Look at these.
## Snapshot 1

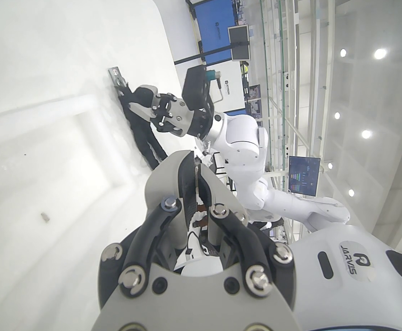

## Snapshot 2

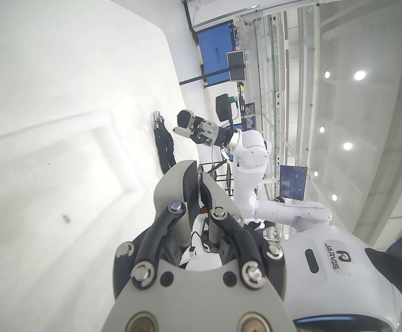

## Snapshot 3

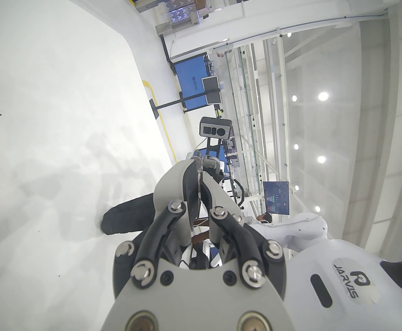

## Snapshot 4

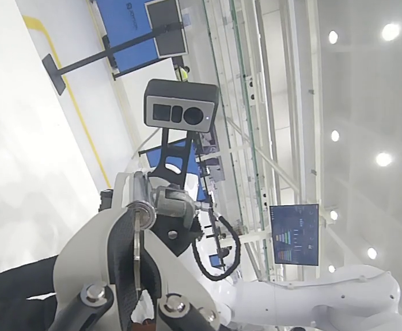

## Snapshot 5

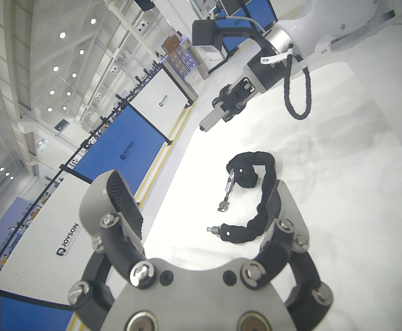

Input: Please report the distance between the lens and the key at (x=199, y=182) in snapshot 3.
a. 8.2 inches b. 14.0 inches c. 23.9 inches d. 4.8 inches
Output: d. 4.8 inches
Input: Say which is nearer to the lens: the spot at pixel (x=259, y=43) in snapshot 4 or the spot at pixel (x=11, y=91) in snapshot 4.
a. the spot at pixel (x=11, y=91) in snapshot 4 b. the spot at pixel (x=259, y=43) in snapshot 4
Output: a. the spot at pixel (x=11, y=91) in snapshot 4
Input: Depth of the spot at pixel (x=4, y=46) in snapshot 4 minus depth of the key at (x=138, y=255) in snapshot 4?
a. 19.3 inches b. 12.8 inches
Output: b. 12.8 inches
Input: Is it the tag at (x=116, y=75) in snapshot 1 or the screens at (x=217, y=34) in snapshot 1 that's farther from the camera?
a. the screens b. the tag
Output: a. the screens
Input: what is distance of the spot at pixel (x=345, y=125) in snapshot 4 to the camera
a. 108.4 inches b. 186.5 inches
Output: b. 186.5 inches
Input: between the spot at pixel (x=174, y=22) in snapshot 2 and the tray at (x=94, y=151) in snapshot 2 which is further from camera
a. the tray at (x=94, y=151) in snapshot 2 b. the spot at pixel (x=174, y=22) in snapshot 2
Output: b. the spot at pixel (x=174, y=22) in snapshot 2
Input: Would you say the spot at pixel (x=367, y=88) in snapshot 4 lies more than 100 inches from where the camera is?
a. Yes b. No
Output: a. Yes
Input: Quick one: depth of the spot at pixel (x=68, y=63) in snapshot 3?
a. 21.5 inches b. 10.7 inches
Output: b. 10.7 inches
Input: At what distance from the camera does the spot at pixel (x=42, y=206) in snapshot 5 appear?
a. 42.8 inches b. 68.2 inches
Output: b. 68.2 inches
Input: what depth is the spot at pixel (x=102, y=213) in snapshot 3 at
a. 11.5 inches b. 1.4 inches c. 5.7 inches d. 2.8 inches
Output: a. 11.5 inches
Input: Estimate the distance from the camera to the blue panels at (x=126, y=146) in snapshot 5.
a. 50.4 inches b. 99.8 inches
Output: b. 99.8 inches
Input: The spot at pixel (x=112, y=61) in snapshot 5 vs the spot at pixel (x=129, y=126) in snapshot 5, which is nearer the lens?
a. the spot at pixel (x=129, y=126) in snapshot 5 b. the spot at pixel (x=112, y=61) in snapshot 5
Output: a. the spot at pixel (x=129, y=126) in snapshot 5
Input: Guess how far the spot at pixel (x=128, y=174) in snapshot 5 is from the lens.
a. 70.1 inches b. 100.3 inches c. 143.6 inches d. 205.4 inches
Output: b. 100.3 inches
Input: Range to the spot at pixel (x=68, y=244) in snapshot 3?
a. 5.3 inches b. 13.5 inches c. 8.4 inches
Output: c. 8.4 inches
